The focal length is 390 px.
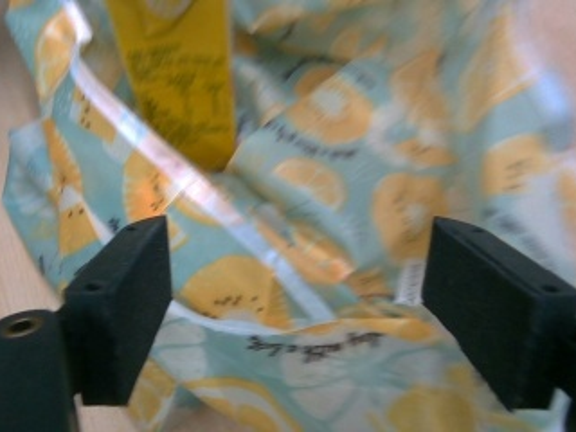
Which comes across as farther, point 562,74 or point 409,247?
point 562,74

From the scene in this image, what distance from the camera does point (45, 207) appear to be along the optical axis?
0.182 metres

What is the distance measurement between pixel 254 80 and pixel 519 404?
0.665ft

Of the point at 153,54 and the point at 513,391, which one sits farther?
the point at 153,54

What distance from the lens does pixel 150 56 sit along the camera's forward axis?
0.143 metres

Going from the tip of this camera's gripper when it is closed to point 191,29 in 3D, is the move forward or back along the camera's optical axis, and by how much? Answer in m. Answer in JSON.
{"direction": "forward", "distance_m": 0.025}

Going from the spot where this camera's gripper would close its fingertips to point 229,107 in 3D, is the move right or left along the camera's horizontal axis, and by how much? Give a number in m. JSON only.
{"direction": "left", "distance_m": 0.028}

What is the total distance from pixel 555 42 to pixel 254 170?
0.244 meters

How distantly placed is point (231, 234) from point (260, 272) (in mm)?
16

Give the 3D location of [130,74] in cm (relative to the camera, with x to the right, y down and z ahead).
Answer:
(-6.1, -5.5, 14.7)

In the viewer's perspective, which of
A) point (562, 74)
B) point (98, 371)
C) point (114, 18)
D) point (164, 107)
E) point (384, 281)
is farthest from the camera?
point (562, 74)

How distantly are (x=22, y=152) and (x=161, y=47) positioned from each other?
111mm

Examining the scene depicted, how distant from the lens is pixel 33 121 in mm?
220

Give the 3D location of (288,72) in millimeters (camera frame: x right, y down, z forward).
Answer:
(0, -87, 239)

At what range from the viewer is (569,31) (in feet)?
0.962

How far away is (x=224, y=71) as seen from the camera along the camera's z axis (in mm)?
156

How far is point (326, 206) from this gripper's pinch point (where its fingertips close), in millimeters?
81

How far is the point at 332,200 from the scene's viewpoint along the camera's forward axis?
193 mm

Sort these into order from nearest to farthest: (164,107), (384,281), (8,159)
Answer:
(164,107)
(384,281)
(8,159)

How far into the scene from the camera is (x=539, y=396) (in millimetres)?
70

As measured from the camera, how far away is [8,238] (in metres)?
0.182

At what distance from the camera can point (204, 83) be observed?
0.159 metres

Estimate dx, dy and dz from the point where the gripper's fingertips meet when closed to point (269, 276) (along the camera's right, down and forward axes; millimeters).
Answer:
(-8, 14, 18)

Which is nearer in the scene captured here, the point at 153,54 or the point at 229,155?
the point at 153,54

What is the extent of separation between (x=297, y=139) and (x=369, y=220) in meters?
0.057

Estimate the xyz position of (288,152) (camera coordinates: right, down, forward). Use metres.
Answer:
(0.000, -0.033, 0.203)

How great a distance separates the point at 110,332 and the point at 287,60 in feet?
0.704
